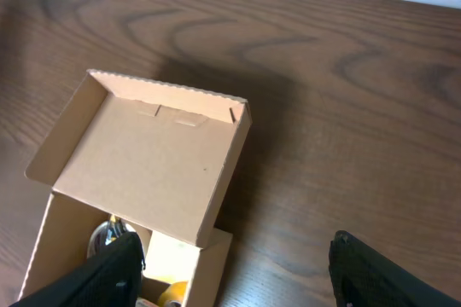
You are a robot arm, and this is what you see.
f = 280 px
The gap from the gripper tips to the box at (136, 158) is around 0.22 meters.
